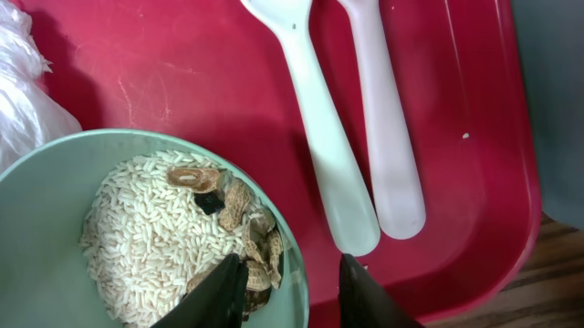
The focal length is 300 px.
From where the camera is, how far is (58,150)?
101mm

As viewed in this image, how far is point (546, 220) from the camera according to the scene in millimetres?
145

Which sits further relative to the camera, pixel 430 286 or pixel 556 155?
pixel 430 286

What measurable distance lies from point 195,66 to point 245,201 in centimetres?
6.5

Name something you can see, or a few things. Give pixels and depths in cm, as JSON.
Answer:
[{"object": "red tray", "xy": [183, 73], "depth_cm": 13.3}, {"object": "pale mint bowl", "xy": [55, 238], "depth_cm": 12.7}]

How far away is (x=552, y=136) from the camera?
0.119 meters

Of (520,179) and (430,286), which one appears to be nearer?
(520,179)

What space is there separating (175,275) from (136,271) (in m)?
0.020

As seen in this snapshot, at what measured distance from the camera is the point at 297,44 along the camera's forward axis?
0.120 meters

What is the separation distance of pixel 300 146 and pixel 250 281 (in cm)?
6.3

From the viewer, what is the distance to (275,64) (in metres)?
0.131

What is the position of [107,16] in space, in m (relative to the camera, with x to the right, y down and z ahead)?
(-0.082, -0.065, 0.130)

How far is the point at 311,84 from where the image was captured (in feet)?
0.402

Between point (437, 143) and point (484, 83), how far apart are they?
0.031 meters

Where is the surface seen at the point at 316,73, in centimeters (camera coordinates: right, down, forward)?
(1.0, -3.8, 12.2)

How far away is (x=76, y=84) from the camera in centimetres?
13.5

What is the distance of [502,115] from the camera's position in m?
0.122
